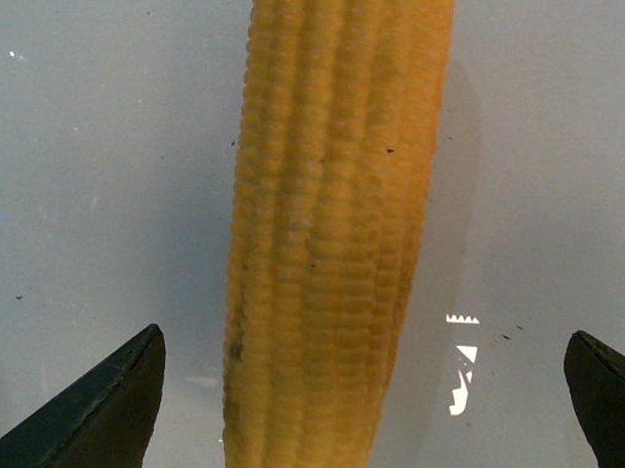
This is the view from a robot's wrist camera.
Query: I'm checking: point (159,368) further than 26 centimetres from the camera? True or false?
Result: false
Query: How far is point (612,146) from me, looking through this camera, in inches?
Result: 5.6 inches
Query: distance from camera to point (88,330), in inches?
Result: 6.7 inches
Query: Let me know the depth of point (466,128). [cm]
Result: 14.8 centimetres
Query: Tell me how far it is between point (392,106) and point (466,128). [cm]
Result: 6.0 centimetres
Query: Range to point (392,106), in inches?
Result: 3.8 inches
